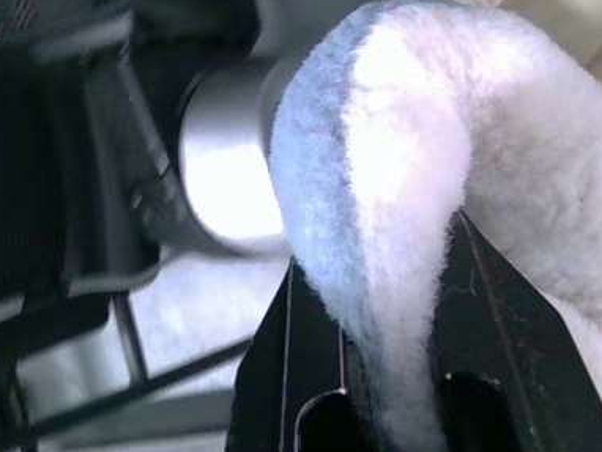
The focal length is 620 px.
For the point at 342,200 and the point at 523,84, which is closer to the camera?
the point at 342,200

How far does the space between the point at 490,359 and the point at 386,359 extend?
0.034 ft

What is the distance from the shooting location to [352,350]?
0.07 metres

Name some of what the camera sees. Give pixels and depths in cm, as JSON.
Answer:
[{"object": "fluffy white cloth", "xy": [489, 178], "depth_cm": 8.6}]

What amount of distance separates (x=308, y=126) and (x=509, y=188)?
1.34 inches

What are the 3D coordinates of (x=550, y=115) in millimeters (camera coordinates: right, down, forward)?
(37, -16, 89)

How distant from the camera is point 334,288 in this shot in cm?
6.7

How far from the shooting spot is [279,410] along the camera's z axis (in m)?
0.06

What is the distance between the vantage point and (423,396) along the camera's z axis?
6.5cm

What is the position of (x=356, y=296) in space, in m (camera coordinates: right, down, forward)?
(0.006, 0.007, 0.065)

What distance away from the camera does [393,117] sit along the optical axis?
0.07 m

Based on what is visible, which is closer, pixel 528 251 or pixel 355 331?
pixel 355 331

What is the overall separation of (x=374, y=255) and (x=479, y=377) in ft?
0.05

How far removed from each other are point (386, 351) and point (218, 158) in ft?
0.56

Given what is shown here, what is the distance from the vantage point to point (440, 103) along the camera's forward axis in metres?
0.07

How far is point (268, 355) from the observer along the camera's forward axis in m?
0.07

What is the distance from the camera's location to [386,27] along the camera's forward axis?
2.96 inches
